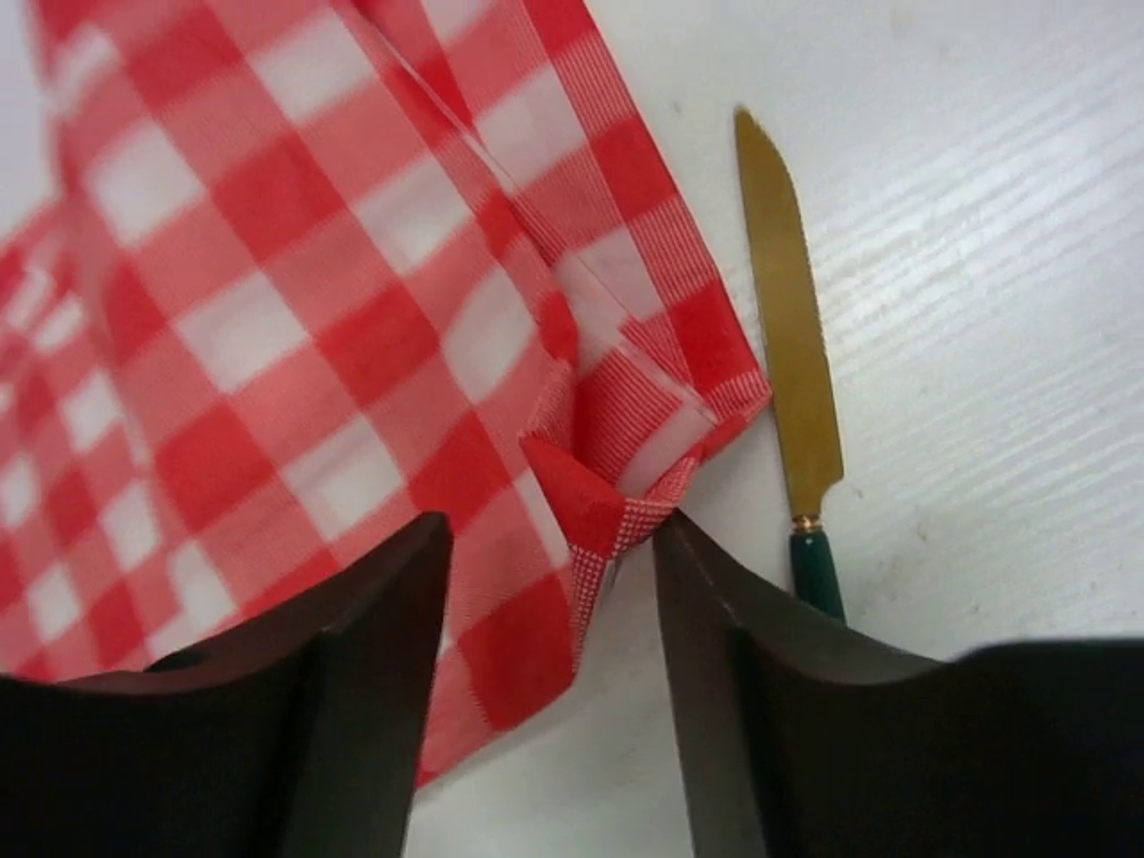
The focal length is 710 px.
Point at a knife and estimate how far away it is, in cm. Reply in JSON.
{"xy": [780, 260], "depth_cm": 19.2}
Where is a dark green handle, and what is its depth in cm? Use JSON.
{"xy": [815, 581], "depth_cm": 18.3}
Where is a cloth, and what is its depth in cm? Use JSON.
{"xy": [367, 267], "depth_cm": 20.6}
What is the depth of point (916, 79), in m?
0.183
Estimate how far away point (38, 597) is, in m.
0.273
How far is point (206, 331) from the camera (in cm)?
21.0
